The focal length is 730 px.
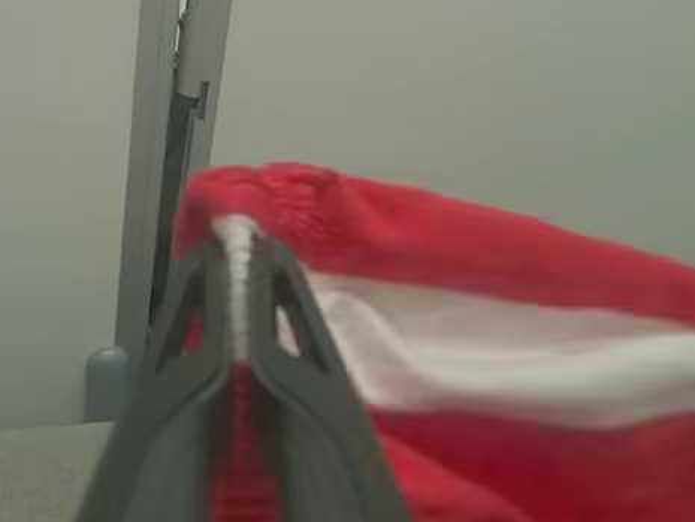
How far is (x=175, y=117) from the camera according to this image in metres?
0.609

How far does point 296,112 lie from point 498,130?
0.206m

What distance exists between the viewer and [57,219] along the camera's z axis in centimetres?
59.5

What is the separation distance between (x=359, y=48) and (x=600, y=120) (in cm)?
27.1

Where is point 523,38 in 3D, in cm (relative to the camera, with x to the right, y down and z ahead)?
(16.2, -20.6, 68.9)

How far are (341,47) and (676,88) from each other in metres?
0.360

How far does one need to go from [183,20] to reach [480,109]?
297 millimetres

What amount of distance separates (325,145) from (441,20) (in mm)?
152

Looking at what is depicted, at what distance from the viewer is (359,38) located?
63.8cm

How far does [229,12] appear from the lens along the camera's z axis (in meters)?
0.586

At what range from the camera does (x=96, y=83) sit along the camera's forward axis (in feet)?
1.829

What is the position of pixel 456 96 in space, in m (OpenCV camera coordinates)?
(0.101, -0.154, 0.695)

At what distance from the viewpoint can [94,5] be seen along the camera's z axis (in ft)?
1.742

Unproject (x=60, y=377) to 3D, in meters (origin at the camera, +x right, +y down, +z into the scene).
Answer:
(-0.269, 0.111, 0.666)

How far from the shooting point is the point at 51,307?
630 mm

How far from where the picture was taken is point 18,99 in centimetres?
53.8

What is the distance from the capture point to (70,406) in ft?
2.240
